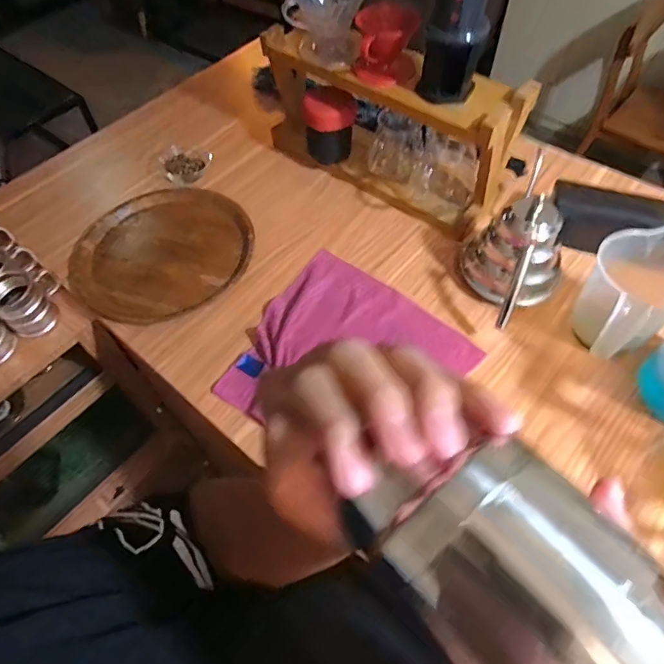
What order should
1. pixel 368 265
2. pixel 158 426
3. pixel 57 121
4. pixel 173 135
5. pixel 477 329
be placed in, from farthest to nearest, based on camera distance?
pixel 57 121 > pixel 158 426 > pixel 173 135 > pixel 368 265 > pixel 477 329

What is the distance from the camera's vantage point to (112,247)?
79.5 centimetres

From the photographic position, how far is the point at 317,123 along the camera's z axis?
812 mm

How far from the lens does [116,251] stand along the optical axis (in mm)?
792

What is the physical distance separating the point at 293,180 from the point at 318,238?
0.174 m

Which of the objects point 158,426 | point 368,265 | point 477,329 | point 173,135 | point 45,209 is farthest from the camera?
point 158,426

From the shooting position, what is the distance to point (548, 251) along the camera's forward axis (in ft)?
2.129

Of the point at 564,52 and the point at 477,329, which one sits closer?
the point at 477,329

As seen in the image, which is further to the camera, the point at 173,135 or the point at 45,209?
the point at 173,135

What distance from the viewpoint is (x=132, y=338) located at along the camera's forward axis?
0.706m

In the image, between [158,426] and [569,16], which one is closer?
[158,426]

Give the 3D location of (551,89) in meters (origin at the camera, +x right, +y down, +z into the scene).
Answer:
(1.011, -1.126, 2.192)

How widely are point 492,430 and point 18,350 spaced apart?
0.788 meters

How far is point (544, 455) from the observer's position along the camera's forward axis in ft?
1.942

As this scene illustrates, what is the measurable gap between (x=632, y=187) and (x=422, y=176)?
14.58 inches

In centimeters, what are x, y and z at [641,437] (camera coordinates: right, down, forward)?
(38.0, 12.9, 60.1)

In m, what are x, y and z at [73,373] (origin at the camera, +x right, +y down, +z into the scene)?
(-0.492, 0.077, 0.875)

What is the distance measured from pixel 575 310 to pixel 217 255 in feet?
1.810

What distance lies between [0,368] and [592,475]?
0.844 meters

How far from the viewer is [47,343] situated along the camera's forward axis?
74.9cm

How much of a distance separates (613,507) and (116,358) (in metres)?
0.882

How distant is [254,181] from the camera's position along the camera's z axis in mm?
903

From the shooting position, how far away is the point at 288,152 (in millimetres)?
923
